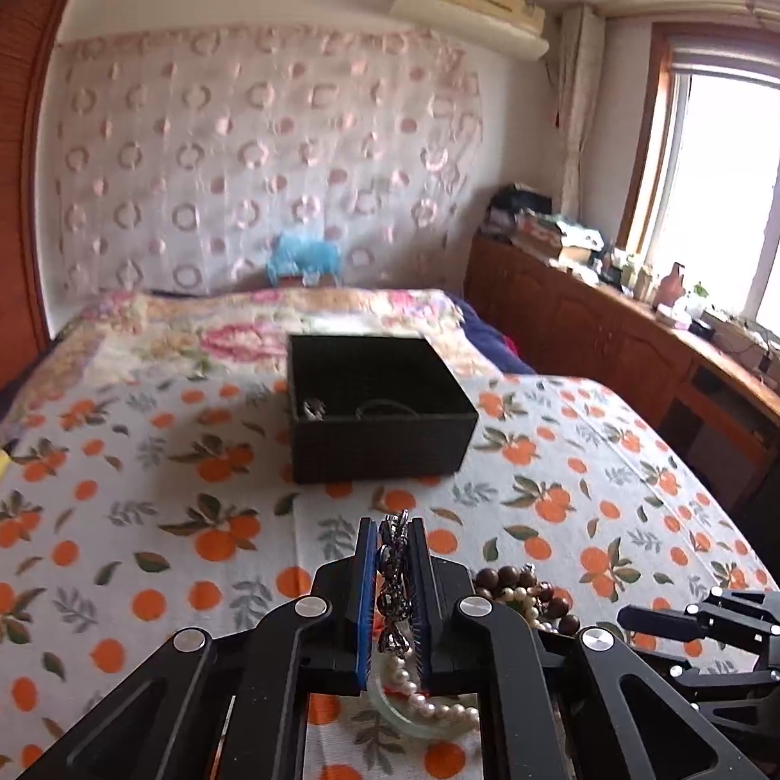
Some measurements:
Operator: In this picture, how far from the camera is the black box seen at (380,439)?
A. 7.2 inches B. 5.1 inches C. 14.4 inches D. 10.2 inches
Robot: D
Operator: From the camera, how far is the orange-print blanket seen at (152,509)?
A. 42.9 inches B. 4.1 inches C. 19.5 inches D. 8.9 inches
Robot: D
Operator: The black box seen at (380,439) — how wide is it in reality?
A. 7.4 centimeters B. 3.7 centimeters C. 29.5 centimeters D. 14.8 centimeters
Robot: D
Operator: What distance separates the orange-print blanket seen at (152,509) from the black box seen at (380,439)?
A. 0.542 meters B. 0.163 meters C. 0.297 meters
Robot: B
